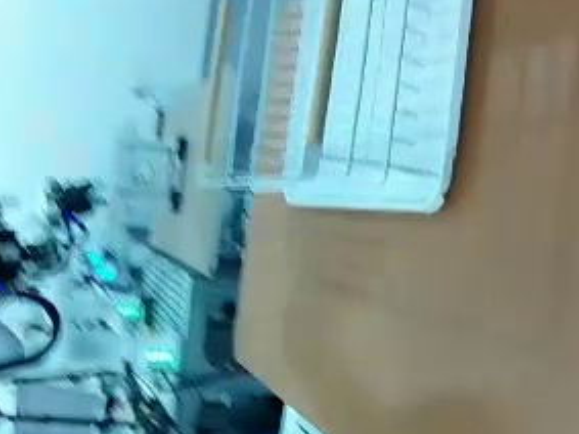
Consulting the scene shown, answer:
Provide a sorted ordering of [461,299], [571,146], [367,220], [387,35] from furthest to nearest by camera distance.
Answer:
[367,220]
[387,35]
[461,299]
[571,146]

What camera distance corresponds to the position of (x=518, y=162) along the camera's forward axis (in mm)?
573

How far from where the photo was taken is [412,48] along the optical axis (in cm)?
69.0

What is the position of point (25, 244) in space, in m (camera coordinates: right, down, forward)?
(-0.414, 0.039, 1.117)

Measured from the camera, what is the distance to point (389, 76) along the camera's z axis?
2.302ft

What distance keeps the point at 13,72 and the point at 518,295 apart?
5243 mm

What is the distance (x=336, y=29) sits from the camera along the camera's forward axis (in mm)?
623

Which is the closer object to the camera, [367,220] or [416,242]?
[416,242]

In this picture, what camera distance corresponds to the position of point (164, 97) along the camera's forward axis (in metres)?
5.79

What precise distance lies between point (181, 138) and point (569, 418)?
231.4 cm

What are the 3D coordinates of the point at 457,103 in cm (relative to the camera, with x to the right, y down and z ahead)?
(14.8, -10.2, 64.2)

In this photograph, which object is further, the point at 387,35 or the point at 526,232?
the point at 387,35

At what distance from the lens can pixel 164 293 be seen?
7.952 ft

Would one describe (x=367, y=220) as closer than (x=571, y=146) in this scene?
No

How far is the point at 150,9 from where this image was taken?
565.9 cm

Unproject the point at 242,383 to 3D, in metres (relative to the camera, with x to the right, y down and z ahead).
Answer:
(-0.141, 0.504, 2.210)

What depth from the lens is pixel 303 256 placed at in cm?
99.6

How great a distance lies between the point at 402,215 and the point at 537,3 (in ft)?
0.87

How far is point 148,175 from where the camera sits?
8.631 ft

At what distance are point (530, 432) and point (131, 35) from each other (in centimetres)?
551.6

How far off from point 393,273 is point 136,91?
5183mm

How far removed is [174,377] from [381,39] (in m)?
1.57

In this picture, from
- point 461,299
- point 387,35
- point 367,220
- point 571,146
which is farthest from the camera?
point 367,220
